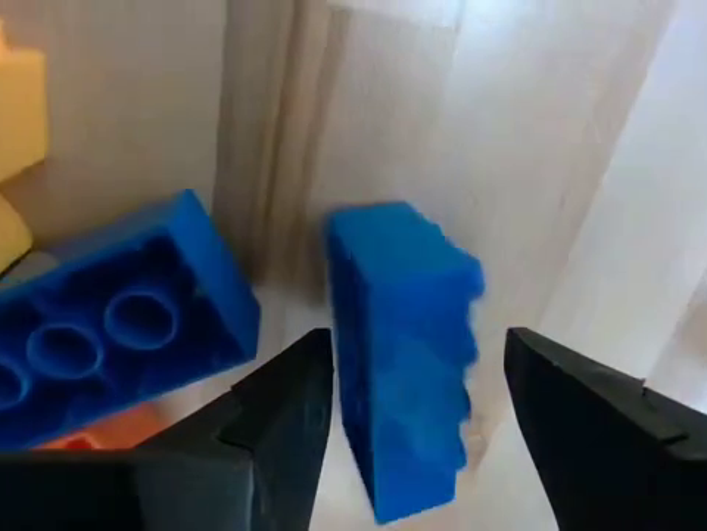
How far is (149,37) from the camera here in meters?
0.09

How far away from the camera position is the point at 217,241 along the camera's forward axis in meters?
0.10

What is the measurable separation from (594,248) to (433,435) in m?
0.06

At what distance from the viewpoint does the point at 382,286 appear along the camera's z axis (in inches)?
3.16

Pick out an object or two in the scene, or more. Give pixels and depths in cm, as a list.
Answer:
- longer blue block (78, 347): 8.7 cm
- small blue block (404, 368): 8.8 cm

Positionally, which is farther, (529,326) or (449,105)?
(529,326)

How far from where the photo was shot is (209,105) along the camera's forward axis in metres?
0.09

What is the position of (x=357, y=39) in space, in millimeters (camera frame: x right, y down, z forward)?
(1, -43, 90)

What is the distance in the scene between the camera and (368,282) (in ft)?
0.27

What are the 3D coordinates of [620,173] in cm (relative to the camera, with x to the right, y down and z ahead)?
(6.3, -2.2, 10.9)

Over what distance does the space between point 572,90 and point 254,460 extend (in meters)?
0.09

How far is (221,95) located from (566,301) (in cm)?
9.8

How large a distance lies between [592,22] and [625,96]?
1.8cm

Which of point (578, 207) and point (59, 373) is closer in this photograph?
point (59, 373)

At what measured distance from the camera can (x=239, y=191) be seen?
10.2 centimetres

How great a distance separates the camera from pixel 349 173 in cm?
10.2

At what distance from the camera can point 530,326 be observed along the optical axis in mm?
128

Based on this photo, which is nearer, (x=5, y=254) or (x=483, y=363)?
(x=5, y=254)
